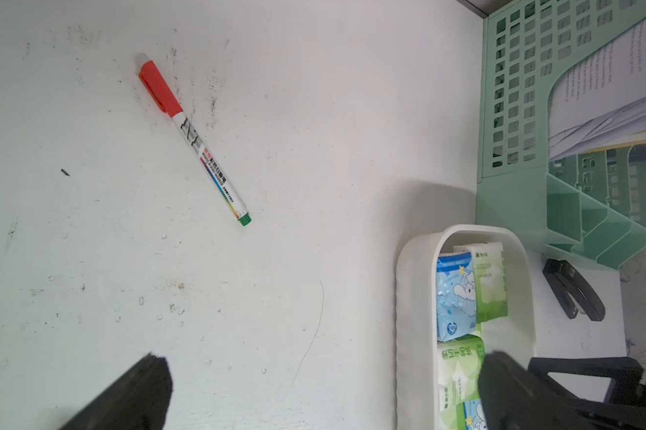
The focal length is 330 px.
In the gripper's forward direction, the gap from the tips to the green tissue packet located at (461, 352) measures 151 millimetres.
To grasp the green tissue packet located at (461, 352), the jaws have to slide right.
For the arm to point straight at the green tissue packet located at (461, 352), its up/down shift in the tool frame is 192 millimetres down.
